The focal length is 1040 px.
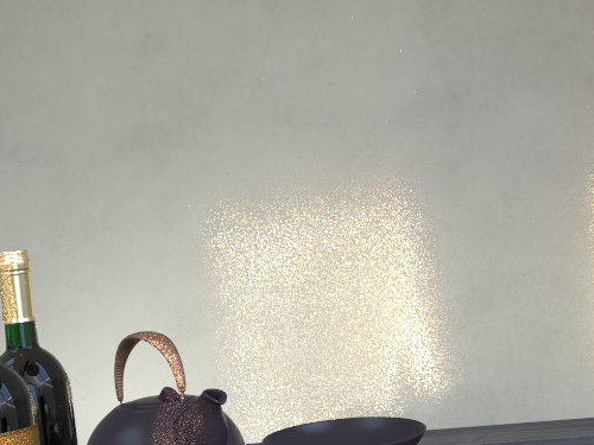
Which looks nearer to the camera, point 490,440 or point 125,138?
point 490,440

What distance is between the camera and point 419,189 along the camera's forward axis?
4588 mm

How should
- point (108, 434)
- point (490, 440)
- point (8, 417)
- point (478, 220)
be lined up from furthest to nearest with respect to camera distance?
1. point (478, 220)
2. point (490, 440)
3. point (108, 434)
4. point (8, 417)

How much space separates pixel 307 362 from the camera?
4.64 metres

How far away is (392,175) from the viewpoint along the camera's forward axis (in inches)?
181

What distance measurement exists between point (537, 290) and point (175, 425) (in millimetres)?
3501

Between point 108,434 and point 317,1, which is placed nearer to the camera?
point 108,434

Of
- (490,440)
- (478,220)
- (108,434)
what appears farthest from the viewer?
(478,220)

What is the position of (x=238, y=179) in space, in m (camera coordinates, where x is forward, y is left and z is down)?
(4.67, 0.27, -0.19)

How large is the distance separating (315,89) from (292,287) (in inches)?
35.0

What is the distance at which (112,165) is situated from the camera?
4.73m

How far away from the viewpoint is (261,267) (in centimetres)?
466

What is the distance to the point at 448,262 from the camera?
180 inches

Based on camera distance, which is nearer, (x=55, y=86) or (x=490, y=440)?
(x=490, y=440)

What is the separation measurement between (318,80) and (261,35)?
1.08 feet

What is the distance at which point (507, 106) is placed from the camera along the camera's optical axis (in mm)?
4551

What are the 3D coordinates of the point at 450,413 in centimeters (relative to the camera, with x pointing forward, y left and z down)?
(457, -65, 83)

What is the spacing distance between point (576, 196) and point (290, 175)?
1230 millimetres

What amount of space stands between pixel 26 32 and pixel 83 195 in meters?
0.81

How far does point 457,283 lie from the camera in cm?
457

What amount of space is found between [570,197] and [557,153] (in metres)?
0.20

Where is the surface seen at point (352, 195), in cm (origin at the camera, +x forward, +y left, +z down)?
(462, -24, -12)

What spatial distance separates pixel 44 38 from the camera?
476 cm
